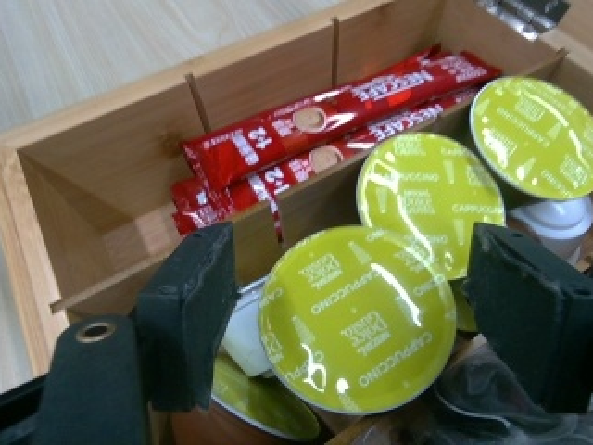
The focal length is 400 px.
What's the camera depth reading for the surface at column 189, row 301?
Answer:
~67 mm
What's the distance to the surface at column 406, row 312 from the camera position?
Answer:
~104 mm
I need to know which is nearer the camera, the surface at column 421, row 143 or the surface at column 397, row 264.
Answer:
the surface at column 397, row 264
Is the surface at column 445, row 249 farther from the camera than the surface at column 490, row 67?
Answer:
no
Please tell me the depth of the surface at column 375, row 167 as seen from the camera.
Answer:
~135 mm
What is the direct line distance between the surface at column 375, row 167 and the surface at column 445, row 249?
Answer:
~35 mm
